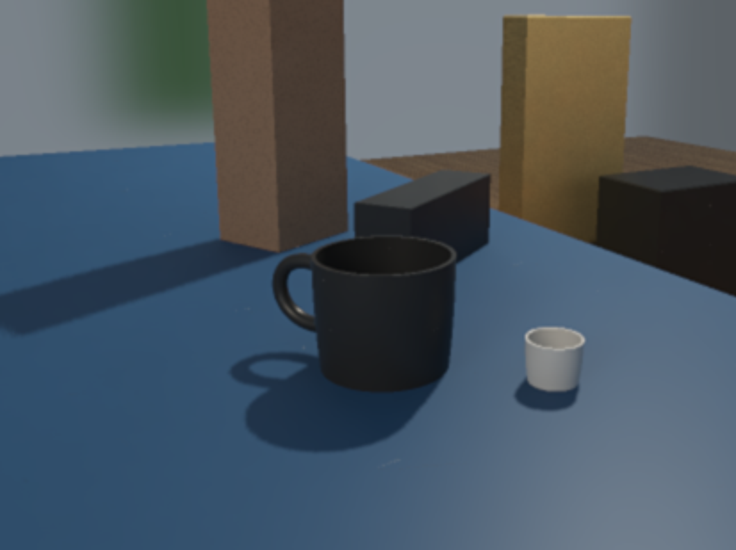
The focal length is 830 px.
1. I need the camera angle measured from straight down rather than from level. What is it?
72 degrees
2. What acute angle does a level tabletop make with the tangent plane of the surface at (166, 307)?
0 degrees
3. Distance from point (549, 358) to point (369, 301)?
4 inches
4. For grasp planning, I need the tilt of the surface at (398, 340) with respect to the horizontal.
87 degrees
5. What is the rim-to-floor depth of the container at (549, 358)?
1 inch
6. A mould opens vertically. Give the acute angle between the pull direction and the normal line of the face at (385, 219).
90 degrees
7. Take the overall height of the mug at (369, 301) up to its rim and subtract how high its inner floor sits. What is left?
3 inches
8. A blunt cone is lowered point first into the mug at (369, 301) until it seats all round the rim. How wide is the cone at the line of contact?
3 inches
